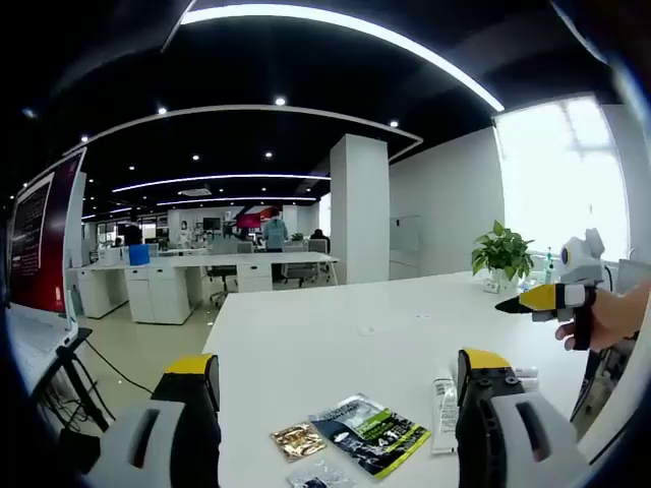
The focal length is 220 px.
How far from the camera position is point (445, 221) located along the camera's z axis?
282.5 centimetres

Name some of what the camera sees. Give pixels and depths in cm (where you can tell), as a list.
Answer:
- potted plant (502, 255): 86.3 cm
- small gold sachet (297, 440): 22.3 cm
- clear packet (318, 475)
- white tube (445, 412): 25.6 cm

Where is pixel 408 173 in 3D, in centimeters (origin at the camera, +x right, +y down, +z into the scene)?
(131.8, -152.1, 350.1)

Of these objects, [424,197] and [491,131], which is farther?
[424,197]

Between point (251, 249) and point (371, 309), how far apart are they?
11.423 feet

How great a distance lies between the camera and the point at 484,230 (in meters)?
2.204

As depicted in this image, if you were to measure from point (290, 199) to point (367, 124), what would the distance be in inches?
134.94

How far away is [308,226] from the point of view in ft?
18.587

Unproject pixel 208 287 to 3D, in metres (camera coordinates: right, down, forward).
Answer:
(-2.433, 0.561, 3.581)

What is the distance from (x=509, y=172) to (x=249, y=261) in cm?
325.7

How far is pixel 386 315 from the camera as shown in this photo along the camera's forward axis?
741 mm

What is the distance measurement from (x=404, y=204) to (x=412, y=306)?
10.493 feet

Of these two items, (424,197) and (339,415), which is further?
(424,197)

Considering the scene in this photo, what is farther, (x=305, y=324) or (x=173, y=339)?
(x=173, y=339)

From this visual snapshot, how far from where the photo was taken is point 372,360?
1.499 feet

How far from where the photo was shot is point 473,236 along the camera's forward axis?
2374 mm

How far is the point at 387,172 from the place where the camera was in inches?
116.02

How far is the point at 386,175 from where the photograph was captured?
2946 mm
